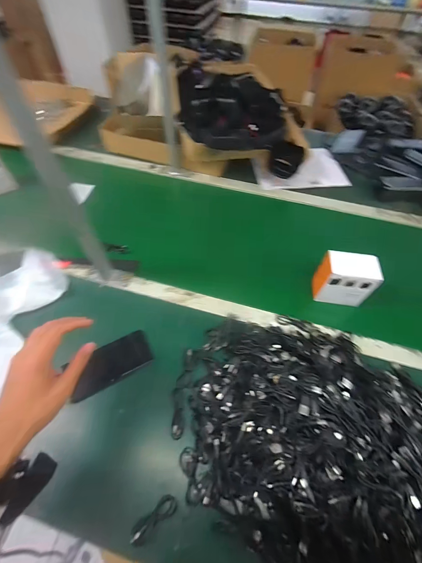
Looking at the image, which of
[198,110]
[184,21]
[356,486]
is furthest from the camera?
[184,21]

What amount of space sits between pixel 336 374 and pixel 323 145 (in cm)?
82.7

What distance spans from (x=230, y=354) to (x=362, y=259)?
0.333 metres

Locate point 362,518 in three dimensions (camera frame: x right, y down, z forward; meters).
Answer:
(0.211, 0.329, 0.378)

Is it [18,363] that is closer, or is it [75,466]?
[18,363]

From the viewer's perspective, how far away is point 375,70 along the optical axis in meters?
1.770

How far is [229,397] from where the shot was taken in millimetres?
464

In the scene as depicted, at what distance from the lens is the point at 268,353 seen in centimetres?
47.8

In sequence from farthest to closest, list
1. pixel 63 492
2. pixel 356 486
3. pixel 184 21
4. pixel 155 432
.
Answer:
pixel 184 21
pixel 155 432
pixel 63 492
pixel 356 486

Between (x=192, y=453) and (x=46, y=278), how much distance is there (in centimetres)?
44.7

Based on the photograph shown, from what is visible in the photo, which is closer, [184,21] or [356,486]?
[356,486]

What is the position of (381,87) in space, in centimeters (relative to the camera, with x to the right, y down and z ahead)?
(120.7, -137.5, 180.7)

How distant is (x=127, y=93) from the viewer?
30.19 inches

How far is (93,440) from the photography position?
477 millimetres

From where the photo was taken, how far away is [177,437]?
450 mm

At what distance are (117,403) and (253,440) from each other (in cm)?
25.8

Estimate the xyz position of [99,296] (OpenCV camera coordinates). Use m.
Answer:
(-0.239, 0.030, 0.573)

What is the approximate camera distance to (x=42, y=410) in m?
0.316

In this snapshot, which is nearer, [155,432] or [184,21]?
[155,432]

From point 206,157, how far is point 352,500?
0.785m

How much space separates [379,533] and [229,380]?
0.282 meters

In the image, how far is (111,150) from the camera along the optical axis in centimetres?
86.3

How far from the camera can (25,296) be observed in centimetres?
54.6
